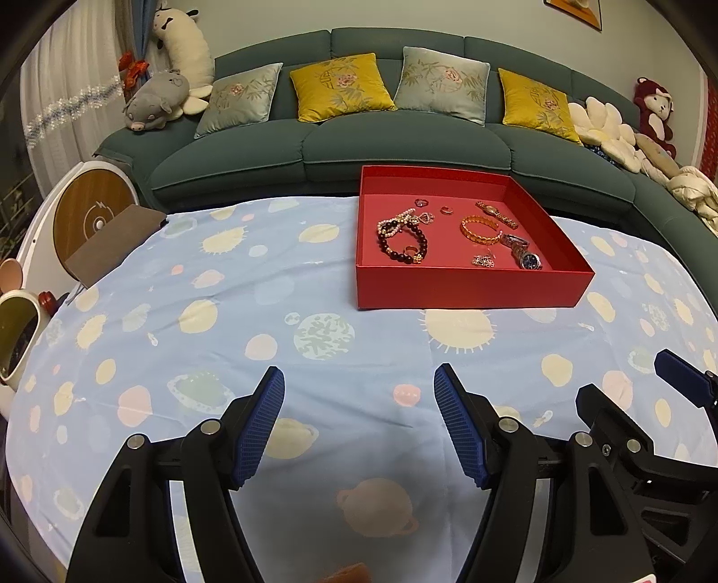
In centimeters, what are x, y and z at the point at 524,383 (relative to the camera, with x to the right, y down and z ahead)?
(13.2, 6.6, 18.9)

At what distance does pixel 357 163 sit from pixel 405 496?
2.853 feet

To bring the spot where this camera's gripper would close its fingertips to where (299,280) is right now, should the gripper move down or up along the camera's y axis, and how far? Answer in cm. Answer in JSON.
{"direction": "up", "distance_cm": 5.6}

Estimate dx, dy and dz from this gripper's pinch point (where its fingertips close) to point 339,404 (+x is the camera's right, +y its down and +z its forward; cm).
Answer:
(-1.5, 3.9, 6.0)

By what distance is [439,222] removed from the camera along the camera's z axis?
1.152ft

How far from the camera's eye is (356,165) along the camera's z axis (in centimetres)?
81.1

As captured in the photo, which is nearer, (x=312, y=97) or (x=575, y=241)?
(x=575, y=241)

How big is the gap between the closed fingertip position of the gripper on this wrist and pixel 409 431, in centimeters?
7.7

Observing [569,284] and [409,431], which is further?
[569,284]

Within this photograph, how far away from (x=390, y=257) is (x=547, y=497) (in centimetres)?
27.1

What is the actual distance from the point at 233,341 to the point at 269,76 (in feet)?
4.495

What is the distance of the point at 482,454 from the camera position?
6.5cm

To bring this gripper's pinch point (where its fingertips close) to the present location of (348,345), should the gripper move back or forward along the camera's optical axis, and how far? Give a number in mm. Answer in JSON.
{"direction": "forward", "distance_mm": 95}

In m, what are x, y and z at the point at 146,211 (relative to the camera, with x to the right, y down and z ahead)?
(-0.424, -0.179, 0.411)

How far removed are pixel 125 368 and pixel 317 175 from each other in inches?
32.41

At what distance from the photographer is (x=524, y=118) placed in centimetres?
88.6

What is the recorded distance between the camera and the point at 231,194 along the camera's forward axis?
0.924 m

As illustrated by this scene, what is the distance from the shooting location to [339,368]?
0.691ft

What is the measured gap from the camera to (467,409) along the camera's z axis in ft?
0.272

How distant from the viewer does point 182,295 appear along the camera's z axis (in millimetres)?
274

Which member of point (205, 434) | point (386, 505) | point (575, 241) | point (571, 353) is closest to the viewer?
point (205, 434)

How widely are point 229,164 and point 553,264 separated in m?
0.991

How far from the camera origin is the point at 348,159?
31.58 inches

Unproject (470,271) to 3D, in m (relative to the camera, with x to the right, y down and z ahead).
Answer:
(0.089, -0.024, 0.212)

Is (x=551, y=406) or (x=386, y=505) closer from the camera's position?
(x=386, y=505)

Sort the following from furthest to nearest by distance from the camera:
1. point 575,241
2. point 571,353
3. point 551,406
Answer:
point 575,241 > point 571,353 > point 551,406

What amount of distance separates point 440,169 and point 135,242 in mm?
521
